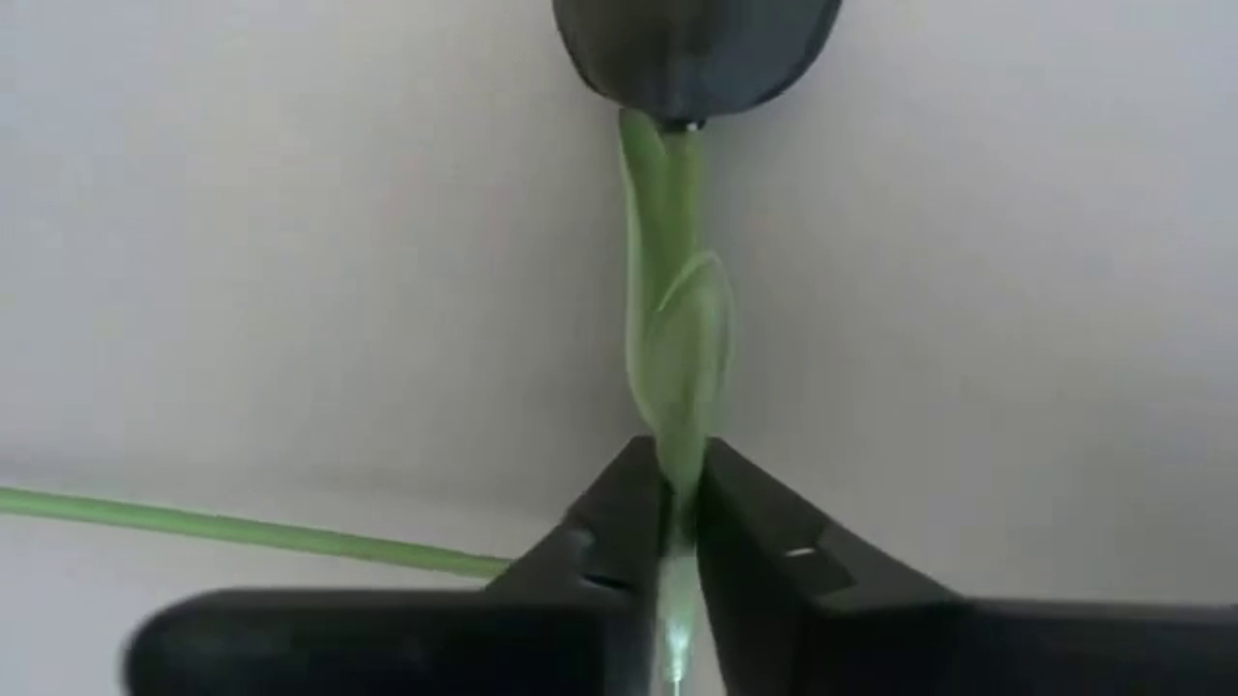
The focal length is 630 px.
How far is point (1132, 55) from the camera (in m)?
0.086
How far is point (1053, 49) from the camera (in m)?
0.086
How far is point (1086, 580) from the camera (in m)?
0.120
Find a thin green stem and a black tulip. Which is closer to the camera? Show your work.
Thin green stem: pixel (31, 503), depth ≈ 12.6 cm
Black tulip: pixel (689, 58), depth ≈ 7.1 cm
Compare the depths: 7.1 < 12.6
Closer: black tulip
